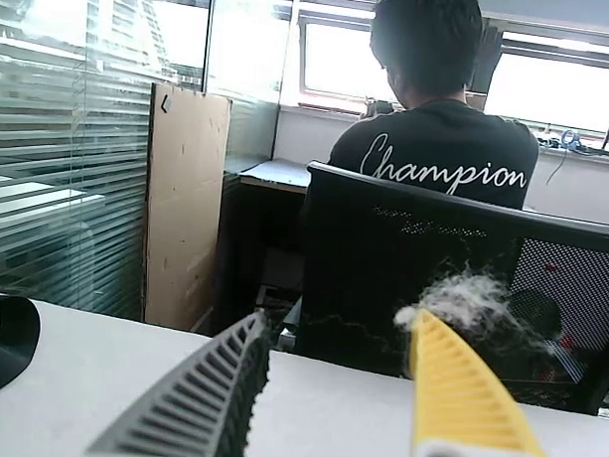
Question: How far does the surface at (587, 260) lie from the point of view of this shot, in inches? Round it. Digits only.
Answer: 20

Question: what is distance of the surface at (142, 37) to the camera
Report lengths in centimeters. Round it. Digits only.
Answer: 91

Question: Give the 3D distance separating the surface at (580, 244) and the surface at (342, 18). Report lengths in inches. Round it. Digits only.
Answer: 75

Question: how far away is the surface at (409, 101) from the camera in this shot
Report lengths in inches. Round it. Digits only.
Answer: 36

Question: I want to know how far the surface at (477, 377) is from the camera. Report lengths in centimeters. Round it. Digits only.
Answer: 9

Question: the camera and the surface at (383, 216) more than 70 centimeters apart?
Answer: no

